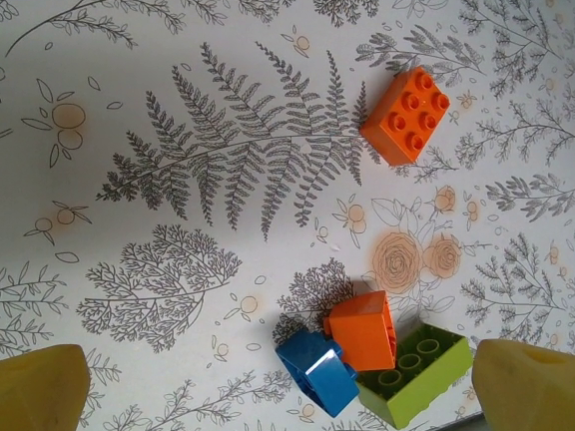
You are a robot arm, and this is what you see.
Measured side to side, is the blue brick seen at (310, 356) larger than 10 centimeters? True or false?
=> false
Please work out how wide the orange brick seen at (405, 117) is. [cm]
=> Around 3.5 centimeters across.
How far from the camera would you say the lime green brick seen at (401, 408) is? [cm]
=> About 20.4 centimeters.
What would the orange brick seen at (405, 117) measure tip to tip? [cm]
=> Looks like 5.1 centimeters.
From the camera's point of view, is the orange brick seen at (405, 117) or the blue brick seen at (310, 356) farther away?
=> I think the orange brick.
